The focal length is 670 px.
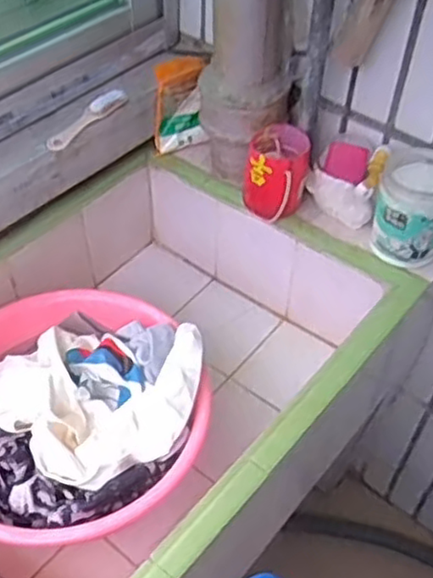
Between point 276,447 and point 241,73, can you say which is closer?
point 276,447

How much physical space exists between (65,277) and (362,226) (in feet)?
1.656

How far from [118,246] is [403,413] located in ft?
2.235

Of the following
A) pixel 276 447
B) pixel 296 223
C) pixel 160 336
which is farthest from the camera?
pixel 296 223

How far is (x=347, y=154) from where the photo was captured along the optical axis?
3.406 feet

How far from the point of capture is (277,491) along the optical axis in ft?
4.499

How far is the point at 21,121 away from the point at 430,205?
1.998ft

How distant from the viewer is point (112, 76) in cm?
111.9

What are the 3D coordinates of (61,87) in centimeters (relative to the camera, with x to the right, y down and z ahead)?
(-24.3, -31.6, 104.0)

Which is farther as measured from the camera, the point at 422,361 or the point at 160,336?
the point at 422,361

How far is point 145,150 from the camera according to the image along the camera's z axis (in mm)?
1177

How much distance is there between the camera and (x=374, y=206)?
1.008 m

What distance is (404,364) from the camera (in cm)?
132.3

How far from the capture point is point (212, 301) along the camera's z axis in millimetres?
1267

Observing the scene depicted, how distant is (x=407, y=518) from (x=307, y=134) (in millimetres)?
1033

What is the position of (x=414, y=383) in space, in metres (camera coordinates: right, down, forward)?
(0.393, 0.187, 1.337)

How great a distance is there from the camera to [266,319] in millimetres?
1208

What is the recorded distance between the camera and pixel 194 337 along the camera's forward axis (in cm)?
91.2

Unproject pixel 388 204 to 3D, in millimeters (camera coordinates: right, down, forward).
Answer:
(243, -119, 952)

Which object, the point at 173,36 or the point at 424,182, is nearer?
the point at 424,182

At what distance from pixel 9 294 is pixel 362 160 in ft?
1.919

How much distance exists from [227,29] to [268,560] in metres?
1.046

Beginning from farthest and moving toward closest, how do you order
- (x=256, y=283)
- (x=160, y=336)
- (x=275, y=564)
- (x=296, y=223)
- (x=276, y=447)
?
1. (x=275, y=564)
2. (x=256, y=283)
3. (x=296, y=223)
4. (x=160, y=336)
5. (x=276, y=447)
